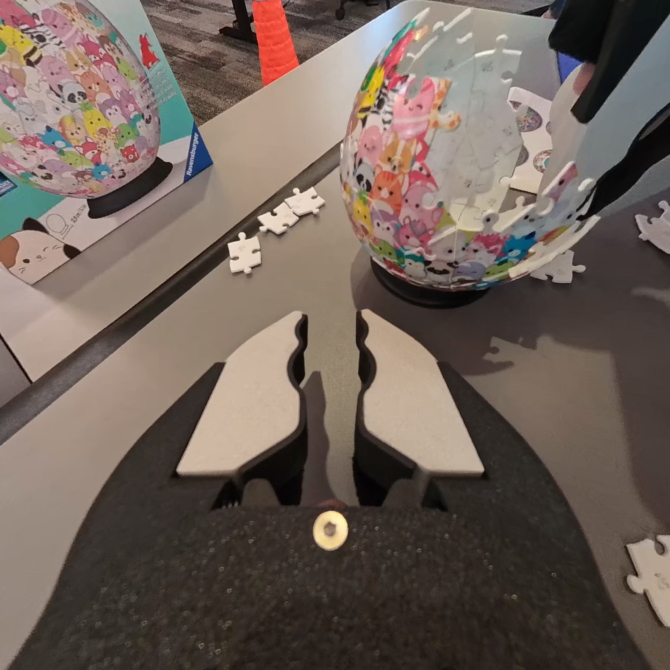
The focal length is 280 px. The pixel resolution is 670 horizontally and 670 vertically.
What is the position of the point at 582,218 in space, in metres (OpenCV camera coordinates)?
(0.099, -0.046, 0.112)

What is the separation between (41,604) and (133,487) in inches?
6.05

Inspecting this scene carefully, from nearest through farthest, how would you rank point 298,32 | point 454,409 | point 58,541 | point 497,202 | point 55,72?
point 454,409 → point 497,202 → point 58,541 → point 55,72 → point 298,32

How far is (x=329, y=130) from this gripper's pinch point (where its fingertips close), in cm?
25.6

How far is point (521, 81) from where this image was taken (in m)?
0.312

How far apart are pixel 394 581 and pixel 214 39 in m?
3.242

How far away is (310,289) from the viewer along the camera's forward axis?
205 millimetres

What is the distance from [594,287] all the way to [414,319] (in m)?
0.122

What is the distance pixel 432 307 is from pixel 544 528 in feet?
0.490

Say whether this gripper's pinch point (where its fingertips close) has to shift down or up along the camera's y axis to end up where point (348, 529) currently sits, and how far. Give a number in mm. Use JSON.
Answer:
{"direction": "down", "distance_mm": 44}

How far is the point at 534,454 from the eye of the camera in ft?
0.216

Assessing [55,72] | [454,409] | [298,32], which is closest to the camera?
[454,409]

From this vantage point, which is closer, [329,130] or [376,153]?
[376,153]

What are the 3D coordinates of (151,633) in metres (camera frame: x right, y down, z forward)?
(-0.025, 0.041, 0.039)

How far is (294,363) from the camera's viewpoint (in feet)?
0.316

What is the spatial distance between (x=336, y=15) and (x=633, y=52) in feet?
10.030

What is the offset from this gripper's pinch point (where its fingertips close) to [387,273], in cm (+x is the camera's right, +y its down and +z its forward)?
(3.8, -3.4, 5.7)

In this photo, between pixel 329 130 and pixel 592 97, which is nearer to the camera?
pixel 592 97

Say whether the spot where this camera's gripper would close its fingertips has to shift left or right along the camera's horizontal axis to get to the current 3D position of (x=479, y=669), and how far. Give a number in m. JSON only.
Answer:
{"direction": "right", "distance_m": 0.020}

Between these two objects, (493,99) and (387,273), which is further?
(387,273)

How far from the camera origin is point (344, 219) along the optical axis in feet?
0.771

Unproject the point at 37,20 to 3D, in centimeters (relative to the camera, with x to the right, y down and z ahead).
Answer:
(-17.1, -18.1, 16.2)

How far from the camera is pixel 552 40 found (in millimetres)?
116

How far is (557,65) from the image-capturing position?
0.321 metres

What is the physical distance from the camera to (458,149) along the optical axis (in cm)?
9.8

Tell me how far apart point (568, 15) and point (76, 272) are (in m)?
0.332

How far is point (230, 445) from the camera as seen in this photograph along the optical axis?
0.067 metres
